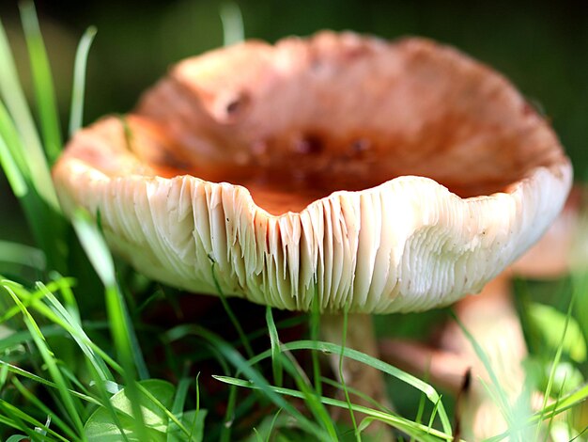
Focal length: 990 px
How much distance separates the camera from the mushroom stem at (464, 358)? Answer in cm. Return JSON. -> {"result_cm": 24.0}
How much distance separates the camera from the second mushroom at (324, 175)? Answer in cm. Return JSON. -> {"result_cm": 22.2}
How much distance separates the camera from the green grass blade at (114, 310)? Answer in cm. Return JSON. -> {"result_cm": 15.9}
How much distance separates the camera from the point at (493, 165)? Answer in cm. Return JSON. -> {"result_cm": 21.6}
